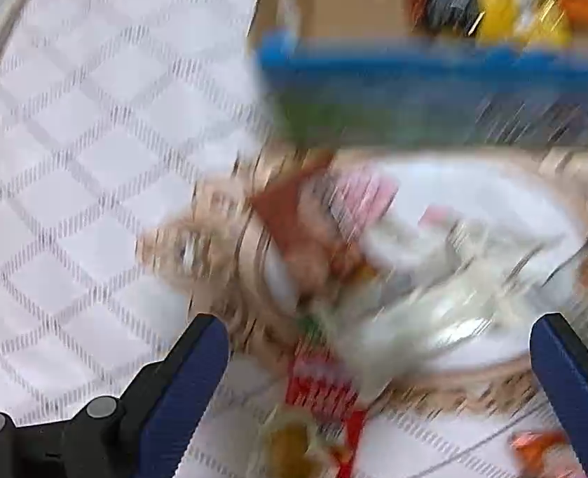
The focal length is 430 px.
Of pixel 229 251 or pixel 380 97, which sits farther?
pixel 229 251

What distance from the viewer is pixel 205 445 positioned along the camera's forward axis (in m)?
0.286

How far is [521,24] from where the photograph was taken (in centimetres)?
22.8

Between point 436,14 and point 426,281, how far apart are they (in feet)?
0.570

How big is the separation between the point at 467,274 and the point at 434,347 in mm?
51

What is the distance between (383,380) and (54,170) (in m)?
0.289

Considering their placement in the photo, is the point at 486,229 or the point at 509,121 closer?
the point at 509,121

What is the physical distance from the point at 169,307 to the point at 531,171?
0.261 metres

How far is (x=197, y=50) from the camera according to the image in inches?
11.56

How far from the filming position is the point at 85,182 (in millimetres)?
301

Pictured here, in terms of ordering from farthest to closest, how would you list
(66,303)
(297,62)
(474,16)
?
(66,303) > (474,16) > (297,62)

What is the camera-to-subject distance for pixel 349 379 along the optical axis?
10.76 inches

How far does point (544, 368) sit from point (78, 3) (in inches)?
16.55

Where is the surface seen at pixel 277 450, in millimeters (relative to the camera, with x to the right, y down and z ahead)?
(-17, 146, 273)

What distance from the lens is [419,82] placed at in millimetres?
166

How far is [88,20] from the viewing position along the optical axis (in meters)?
0.308

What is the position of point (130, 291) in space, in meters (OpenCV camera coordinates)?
(-0.119, 0.039, 0.293)

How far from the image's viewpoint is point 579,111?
0.174m

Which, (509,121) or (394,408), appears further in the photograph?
(394,408)

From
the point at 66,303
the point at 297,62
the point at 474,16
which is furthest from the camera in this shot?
the point at 66,303

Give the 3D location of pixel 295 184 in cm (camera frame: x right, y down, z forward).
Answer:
(0.1, -3.5, 27.9)

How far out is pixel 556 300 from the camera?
238mm

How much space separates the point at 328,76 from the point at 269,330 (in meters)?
0.173
